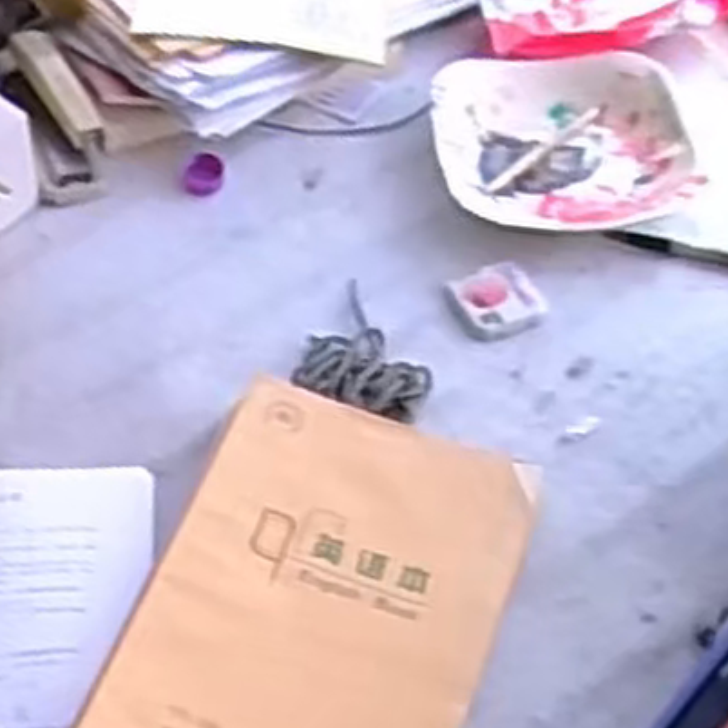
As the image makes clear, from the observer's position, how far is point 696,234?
900mm

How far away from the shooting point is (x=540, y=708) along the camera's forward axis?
68.0cm

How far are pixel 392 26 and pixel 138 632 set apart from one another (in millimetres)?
507

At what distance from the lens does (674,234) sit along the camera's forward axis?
90.1 centimetres

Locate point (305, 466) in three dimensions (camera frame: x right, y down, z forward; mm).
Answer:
(-34, 60, 749)

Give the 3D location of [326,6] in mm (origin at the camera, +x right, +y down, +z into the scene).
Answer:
(-28, -254, 981)

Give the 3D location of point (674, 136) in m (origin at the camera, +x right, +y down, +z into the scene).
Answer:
(0.219, -0.156, 0.951)

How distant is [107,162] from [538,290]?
311mm

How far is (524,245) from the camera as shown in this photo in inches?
35.94

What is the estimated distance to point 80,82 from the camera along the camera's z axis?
93.6cm

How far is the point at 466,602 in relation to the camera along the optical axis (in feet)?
2.31

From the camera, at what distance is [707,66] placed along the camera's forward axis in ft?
3.37

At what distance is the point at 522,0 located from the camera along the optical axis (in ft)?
3.38

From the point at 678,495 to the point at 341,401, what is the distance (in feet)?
0.69

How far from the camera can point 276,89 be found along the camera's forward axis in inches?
36.74
